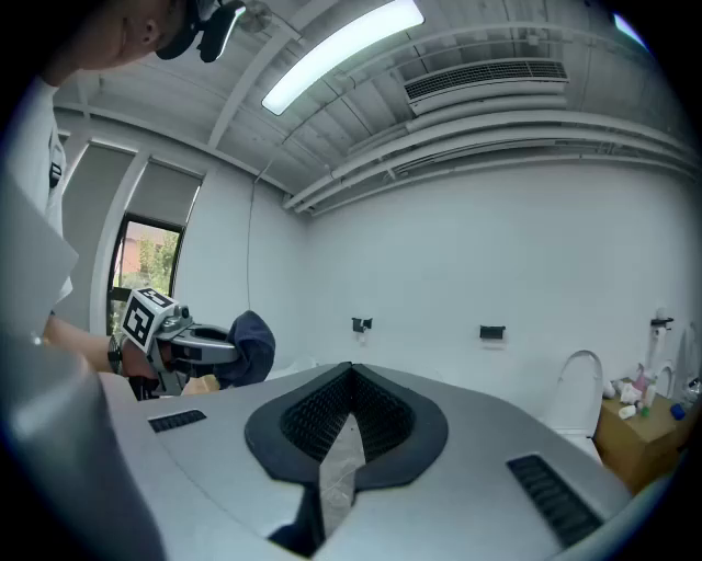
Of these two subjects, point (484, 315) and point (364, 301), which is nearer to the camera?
point (484, 315)

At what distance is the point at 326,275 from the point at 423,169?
1.604 metres

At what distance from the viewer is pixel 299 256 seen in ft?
7.408

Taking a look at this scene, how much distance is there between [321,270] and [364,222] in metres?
0.789

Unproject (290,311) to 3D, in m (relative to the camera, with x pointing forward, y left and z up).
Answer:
(2.069, 0.829, -0.381)

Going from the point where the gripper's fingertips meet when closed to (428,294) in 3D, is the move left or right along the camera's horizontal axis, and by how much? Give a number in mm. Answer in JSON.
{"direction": "right", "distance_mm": 629}

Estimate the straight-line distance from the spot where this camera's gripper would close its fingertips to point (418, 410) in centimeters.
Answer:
6.1

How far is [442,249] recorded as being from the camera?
1.278 metres

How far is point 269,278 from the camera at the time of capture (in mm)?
1878

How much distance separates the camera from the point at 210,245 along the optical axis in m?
1.332

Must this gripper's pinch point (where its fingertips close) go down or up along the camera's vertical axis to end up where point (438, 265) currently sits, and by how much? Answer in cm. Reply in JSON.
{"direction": "up", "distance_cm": 19.6}

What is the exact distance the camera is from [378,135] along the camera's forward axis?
1.252 meters

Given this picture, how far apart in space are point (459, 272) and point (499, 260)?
0.332 meters

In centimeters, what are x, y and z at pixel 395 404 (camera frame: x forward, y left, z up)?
(6.7, -2.0, -5.8)

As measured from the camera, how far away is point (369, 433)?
0.080m

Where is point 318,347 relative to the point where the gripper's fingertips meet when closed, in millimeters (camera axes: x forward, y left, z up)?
(1807, 416, -742)

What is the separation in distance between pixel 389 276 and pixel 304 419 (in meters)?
1.515

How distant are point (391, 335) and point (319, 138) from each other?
210.7cm

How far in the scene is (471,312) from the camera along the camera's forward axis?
3.564 feet

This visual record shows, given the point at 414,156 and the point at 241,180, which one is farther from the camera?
the point at 241,180

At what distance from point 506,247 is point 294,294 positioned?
2320 millimetres

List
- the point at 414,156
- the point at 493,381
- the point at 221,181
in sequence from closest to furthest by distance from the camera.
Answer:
the point at 493,381 → the point at 414,156 → the point at 221,181

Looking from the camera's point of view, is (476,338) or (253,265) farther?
(253,265)

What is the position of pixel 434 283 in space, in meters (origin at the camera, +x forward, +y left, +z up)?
(1.281, -0.672, -0.004)

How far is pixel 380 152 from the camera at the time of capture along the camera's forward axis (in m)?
1.182

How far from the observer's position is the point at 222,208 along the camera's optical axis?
4.636 feet

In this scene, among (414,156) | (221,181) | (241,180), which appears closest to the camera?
(414,156)
